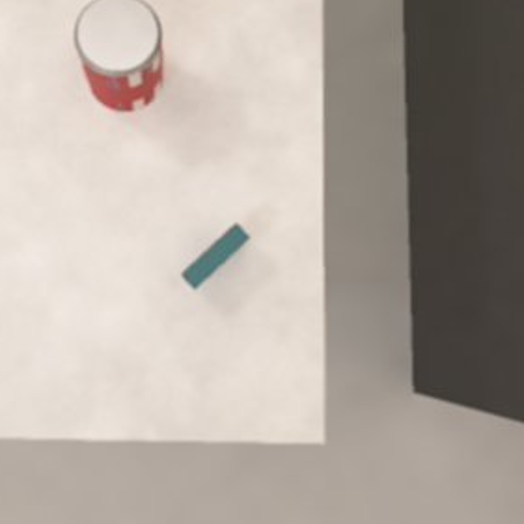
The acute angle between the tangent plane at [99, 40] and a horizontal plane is 0 degrees.
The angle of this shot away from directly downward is 9 degrees.
